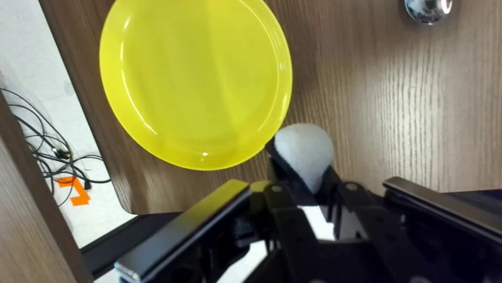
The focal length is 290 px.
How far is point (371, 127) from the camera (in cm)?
27.0
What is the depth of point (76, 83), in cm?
31.5
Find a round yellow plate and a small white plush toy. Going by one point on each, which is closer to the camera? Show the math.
Round yellow plate: at (195, 78), depth: about 28.6 cm
Small white plush toy: at (304, 151), depth: about 14.6 cm
Depths: 14.6 < 28.6
Closer to the camera: small white plush toy
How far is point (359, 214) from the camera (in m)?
0.10
